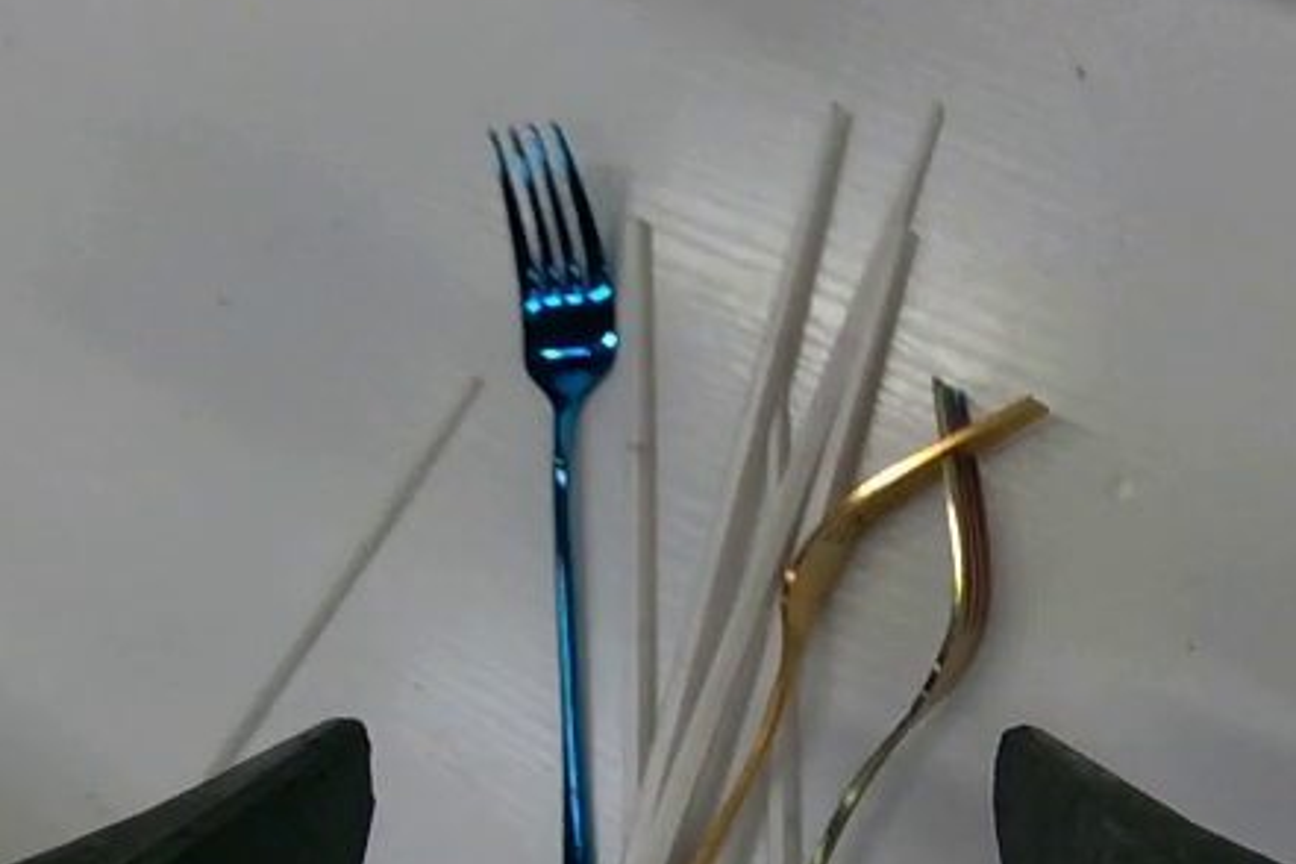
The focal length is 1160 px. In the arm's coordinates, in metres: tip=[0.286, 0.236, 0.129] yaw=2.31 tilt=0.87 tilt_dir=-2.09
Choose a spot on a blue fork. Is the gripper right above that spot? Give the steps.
Blue fork: pixel (568, 304)
Spot straight below the gripper: (872, 664)
Offset right in the image ≈ -0.069 m
Offset up in the image ≈ 0.080 m
Image right, in the arm's axes = (cos(yaw), sin(yaw)) = (cos(2.31), sin(2.31)) = (-0.674, 0.739)
Image up, in the arm's axes = (-sin(yaw), cos(yaw)) = (-0.739, -0.674)
Move = offset right × image right + offset up × image up = -0.069 × (-0.674, 0.739) + 0.080 × (-0.739, -0.674) = (-0.013, -0.105) m
Goal = tip + move = (0.286, 0.236) + (-0.013, -0.105) = (0.273, 0.131) m
Distance to move = √((-0.013)² + (-0.105)²) = 0.106 m
Lined up (within 0.02 m)? 0.106 ≥ 0.02, so no
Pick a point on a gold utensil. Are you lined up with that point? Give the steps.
Gold utensil: pixel (809, 580)
Spot straight below the gripper: (872, 664)
Offset right in the image ≈ -0.010 m
Offset up in the image ≈ 0.019 m
Image right, in the arm's axes = (cos(yaw), sin(yaw)) = (cos(2.31), sin(2.31)) = (-0.674, 0.739)
Image up, in the arm's axes = (-sin(yaw), cos(yaw)) = (-0.739, -0.674)
Move = offset right × image right + offset up × image up = -0.010 × (-0.674, 0.739) + 0.019 × (-0.739, -0.674) = (-0.007, -0.020) m
Goal = tip + move = (0.286, 0.236) + (-0.007, -0.020) = (0.279, 0.216) m
Distance to move = √((-0.007)² + (-0.020)²) = 0.021 m
Lined up (within 0.02 m)? 0.021 ≥ 0.02, so no
